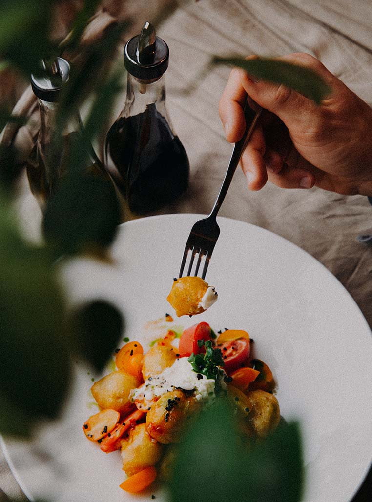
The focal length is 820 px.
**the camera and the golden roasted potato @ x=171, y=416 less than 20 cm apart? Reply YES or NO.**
NO

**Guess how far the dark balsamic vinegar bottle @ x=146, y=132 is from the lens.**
I'd say 64.2 cm.

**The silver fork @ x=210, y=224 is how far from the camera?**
Looks like 60.4 cm.

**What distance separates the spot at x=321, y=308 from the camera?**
I'd say 63.6 cm.

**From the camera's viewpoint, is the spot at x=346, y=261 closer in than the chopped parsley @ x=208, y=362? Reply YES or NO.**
NO

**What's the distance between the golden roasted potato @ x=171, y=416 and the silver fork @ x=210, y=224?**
approx 14.2 cm

